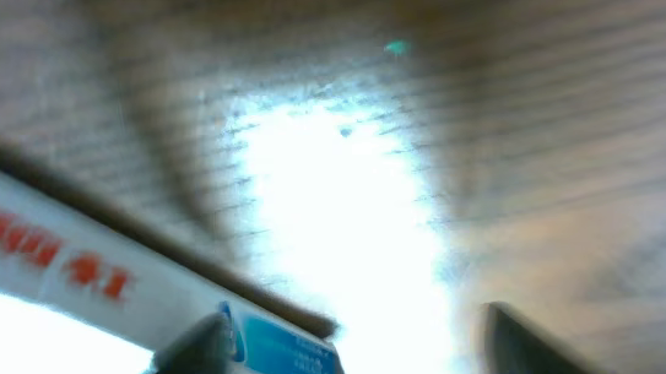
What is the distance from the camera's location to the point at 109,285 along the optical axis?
3.42 inches

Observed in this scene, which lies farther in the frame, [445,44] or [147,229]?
[147,229]

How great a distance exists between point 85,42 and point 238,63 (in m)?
0.03

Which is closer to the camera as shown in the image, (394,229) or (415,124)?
(415,124)

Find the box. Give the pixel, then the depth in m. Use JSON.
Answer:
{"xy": [82, 272], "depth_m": 0.083}

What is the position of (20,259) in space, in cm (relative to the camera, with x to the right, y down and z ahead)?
(-6.1, 1.4, 7.9)

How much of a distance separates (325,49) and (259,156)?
0.03m

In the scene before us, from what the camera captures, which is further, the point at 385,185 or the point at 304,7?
the point at 385,185

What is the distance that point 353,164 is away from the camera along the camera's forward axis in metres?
0.09

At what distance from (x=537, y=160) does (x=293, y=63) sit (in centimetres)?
6.4

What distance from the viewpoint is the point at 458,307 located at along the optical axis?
13.5 centimetres

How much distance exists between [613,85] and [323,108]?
0.213ft

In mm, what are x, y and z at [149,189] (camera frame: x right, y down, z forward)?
(-43, 1, 94)

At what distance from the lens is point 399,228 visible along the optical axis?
0.11 meters

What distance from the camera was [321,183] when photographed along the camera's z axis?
0.10 m

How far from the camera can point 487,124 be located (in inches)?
3.55

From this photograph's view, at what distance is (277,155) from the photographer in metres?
0.09

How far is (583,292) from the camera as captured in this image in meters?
0.13
